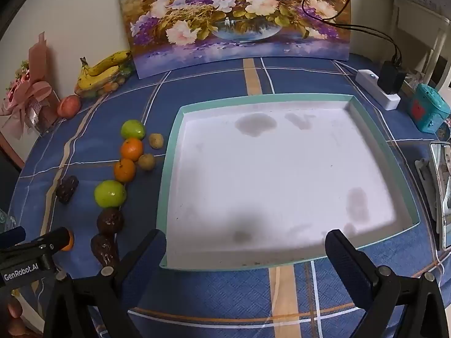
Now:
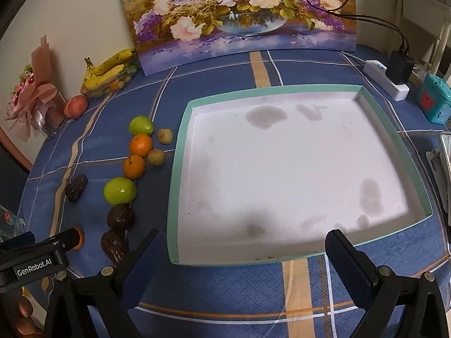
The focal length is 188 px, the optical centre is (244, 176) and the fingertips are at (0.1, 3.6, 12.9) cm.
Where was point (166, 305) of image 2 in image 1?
[157, 309]
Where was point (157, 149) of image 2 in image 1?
[147, 153]
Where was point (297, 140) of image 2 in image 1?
[286, 148]
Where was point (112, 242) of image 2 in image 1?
[102, 245]
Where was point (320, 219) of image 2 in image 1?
[306, 227]
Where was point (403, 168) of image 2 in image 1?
[391, 177]
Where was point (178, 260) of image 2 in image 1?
[166, 265]
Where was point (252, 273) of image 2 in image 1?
[239, 279]
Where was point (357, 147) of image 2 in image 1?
[345, 156]
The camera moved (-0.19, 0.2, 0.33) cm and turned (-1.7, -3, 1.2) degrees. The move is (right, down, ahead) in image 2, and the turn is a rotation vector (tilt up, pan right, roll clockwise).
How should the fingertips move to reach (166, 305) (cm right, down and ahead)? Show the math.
Match in image 1: (157, 309)
Lens distortion: too large to triangulate
Depth: about 15.2 cm
Right of the camera: about -8.2 cm
Down from the camera: about 13.6 cm
Offset = (right, down, depth) - fingertips = (-8.2, 13.6, 15.2) - (0.1, 3.6, 12.9) = (-8.3, 10.0, 2.3) cm
Would closing now pinch that exact spot? no
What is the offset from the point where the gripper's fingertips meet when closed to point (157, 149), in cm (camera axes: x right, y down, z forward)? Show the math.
Match in image 1: (147, 153)
Lens distortion: too large to triangulate
Depth: about 24.1 cm
Right of the camera: about -12.2 cm
Down from the camera: about -3.8 cm
Offset = (right, down, depth) - fingertips = (-12.2, -3.8, 24.1) - (0.1, 3.6, 12.9) = (-12.3, -7.4, 11.2) cm
Would closing now pinch that exact spot? no
